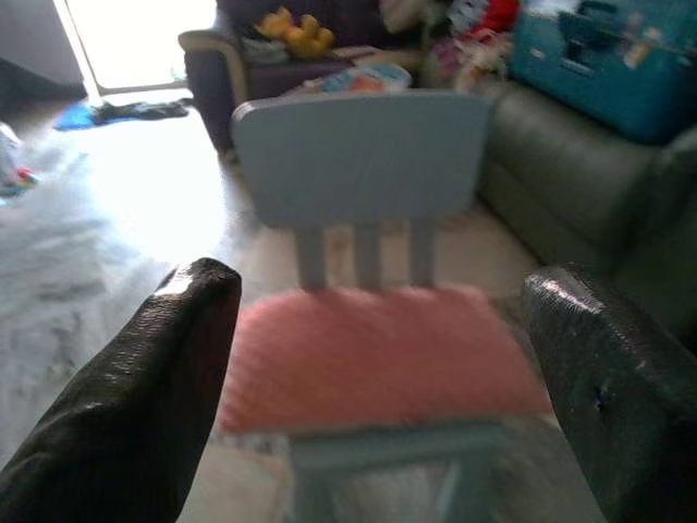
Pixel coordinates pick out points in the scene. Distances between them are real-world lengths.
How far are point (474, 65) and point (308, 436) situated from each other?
3.855ft

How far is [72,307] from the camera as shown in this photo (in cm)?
111.2

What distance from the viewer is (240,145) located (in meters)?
0.565

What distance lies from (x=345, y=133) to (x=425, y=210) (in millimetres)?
161

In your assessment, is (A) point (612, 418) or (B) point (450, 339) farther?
(B) point (450, 339)

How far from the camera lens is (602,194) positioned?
0.872m

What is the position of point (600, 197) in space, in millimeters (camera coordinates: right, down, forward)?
(489, -126, 878)

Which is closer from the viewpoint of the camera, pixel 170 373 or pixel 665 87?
pixel 170 373

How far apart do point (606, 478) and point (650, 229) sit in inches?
36.82

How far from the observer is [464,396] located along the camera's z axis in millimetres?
526

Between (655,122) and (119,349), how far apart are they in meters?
1.006

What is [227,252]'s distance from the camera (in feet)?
4.207

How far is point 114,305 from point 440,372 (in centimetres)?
90.4

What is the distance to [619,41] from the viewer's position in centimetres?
86.6

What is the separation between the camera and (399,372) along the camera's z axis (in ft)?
1.784

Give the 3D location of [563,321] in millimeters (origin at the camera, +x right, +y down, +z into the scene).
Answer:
(39, 11, 83)

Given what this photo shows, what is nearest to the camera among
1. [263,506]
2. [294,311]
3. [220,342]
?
[220,342]

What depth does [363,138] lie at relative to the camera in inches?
23.02

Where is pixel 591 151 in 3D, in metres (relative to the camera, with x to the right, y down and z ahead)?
(0.485, -0.222, 0.902)

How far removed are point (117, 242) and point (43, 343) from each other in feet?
1.274

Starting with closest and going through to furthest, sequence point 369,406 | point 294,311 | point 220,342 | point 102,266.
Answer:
point 220,342 < point 369,406 < point 294,311 < point 102,266

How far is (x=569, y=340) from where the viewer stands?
81 mm

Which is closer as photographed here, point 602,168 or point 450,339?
point 450,339
